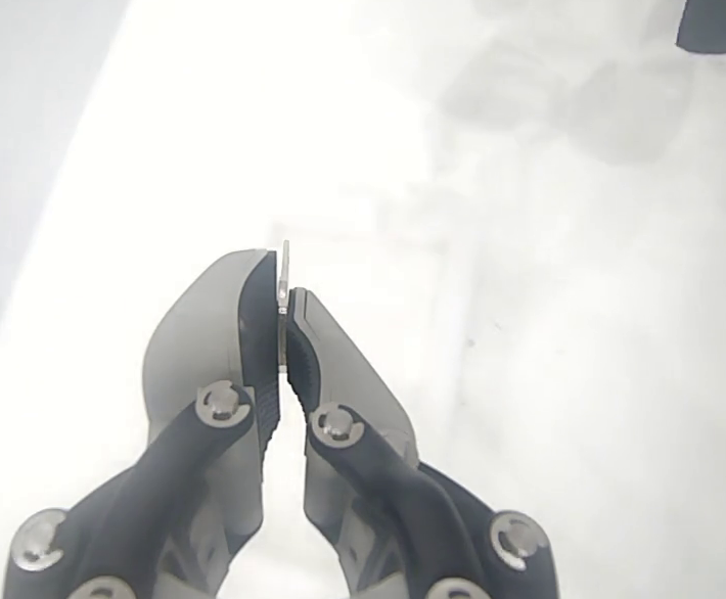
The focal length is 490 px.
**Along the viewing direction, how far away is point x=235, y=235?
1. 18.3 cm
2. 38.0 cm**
2. 38.0 cm

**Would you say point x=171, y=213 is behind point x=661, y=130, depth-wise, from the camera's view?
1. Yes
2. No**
1. Yes

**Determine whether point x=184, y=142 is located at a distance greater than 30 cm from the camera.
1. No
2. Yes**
2. Yes

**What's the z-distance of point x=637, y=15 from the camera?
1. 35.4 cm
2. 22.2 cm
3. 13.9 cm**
1. 35.4 cm

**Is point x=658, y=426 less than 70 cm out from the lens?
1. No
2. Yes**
2. Yes

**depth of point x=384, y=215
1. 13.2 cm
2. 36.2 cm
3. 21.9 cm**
2. 36.2 cm

